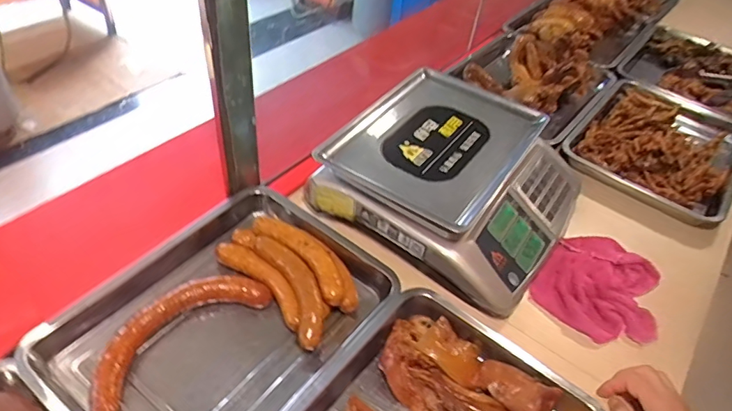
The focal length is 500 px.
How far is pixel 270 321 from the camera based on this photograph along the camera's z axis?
65.0 cm

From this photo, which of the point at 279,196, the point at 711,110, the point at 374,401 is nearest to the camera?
the point at 374,401

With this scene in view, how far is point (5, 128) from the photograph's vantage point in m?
2.222

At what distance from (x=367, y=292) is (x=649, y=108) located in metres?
0.842

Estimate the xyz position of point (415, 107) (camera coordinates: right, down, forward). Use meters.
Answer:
(0.089, -0.177, 0.914)

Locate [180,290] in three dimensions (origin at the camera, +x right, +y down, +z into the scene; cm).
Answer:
(-23.2, 10.7, 61.9)

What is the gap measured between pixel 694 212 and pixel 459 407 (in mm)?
597

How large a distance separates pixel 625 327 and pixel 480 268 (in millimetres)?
221

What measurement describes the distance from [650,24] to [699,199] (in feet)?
3.079

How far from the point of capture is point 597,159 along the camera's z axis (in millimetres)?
957

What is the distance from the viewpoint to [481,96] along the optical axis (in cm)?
87.7

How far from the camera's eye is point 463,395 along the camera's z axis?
58.0cm

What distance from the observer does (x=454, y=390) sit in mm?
585

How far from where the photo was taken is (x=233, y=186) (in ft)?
2.425

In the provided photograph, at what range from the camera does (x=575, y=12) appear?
1409 millimetres

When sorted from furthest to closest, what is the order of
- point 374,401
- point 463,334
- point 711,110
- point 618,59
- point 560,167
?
point 618,59 > point 711,110 > point 560,167 > point 463,334 > point 374,401

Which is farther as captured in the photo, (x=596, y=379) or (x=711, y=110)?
(x=711, y=110)

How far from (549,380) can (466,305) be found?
0.543ft

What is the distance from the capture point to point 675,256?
2.722 ft

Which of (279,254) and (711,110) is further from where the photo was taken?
(711,110)

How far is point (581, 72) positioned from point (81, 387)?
109.9 centimetres

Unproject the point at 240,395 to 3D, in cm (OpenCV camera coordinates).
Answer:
(-14.4, 21.7, 56.4)

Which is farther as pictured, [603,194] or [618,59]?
[618,59]
